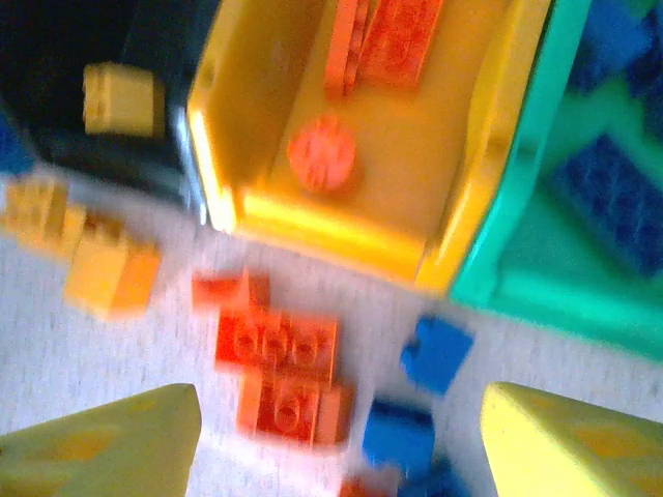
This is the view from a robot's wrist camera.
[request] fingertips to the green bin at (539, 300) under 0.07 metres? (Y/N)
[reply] N.
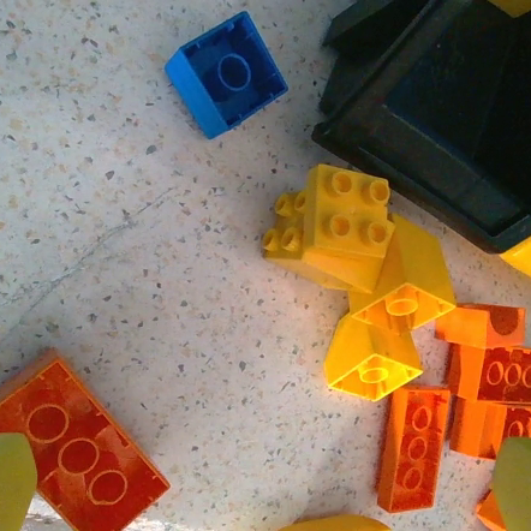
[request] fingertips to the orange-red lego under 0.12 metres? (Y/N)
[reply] Y.
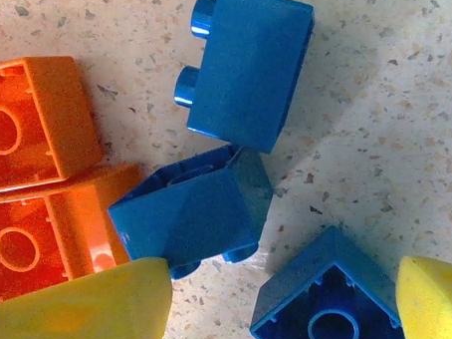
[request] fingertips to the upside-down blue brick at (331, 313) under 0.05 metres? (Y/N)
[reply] Y.
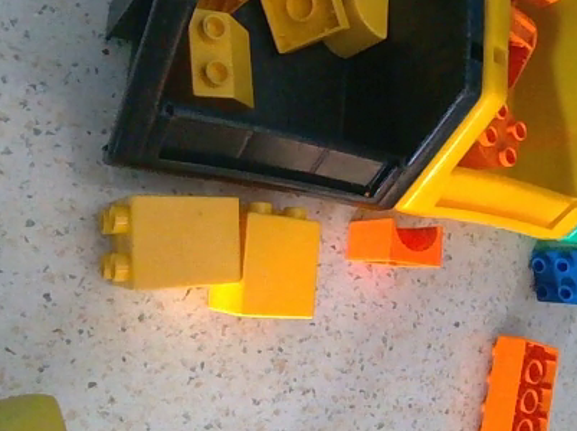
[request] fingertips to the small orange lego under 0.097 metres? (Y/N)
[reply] N.
